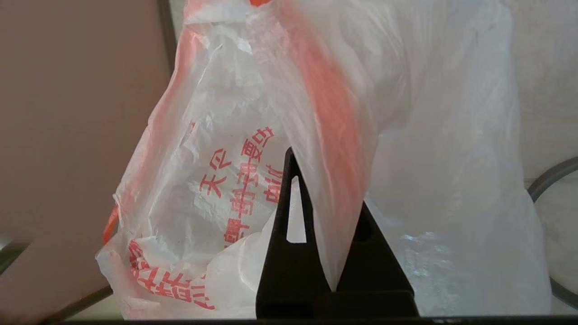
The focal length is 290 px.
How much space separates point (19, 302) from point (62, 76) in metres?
0.453

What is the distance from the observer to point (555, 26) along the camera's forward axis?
38.0 centimetres

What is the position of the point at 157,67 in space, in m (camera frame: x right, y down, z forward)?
(-0.357, -0.260, 0.779)

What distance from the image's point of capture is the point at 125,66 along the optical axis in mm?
711

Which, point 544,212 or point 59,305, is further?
point 59,305

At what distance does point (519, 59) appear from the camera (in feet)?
1.331

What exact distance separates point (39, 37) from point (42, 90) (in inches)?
4.09

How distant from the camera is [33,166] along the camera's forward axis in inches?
22.28

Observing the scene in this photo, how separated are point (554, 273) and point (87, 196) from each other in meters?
0.888

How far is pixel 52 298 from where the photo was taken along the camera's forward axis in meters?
0.590

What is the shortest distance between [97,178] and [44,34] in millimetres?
308

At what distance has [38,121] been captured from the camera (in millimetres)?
575

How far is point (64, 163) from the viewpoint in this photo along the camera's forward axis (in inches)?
23.96

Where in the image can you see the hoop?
[542,180]

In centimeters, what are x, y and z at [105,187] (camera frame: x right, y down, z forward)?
(-43.1, 5.6, 67.3)

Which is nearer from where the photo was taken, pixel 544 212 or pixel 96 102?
pixel 544 212

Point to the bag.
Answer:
(342, 158)

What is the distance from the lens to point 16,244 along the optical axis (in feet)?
1.793
